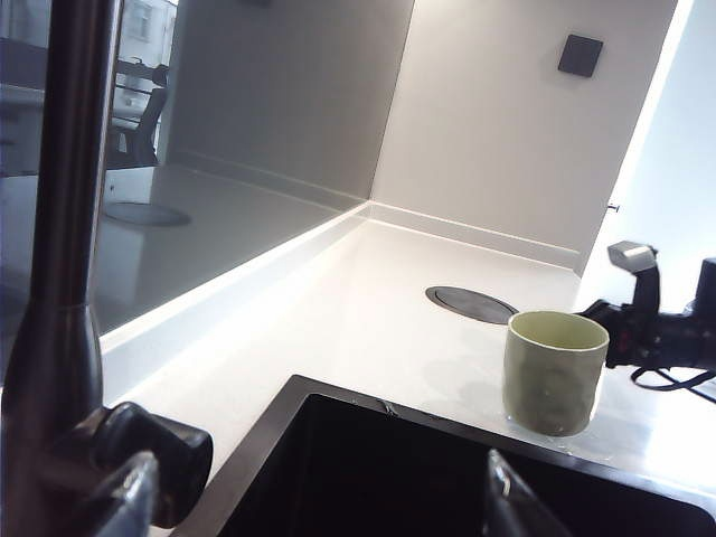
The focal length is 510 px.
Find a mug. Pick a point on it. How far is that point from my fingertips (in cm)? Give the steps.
Where the fingertips would meet: at (317, 473), depth ≈ 9.5 cm
Mug: at (554, 373), depth ≈ 44.9 cm
Forward = object depth - fingertip depth = 44.9 - 9.5 = 35.4 cm
Right of the fingertips ≈ 17.4 cm
Down from the fingertips ≈ 5.3 cm
Distance = √(forward² + right² + down²) = √(35.4² + 17.4² + 5.3²) = 39.8 cm
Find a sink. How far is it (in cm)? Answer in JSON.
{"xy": [369, 471], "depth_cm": 46.5}
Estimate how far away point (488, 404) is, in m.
0.53
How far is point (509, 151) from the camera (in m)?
1.30
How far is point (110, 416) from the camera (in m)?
0.16
